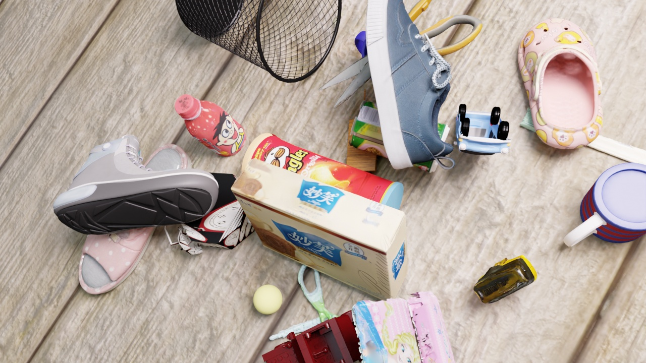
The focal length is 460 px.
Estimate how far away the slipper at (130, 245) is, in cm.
75.0
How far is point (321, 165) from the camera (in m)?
0.601
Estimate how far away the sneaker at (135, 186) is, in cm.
68.4
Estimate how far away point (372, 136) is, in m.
0.594
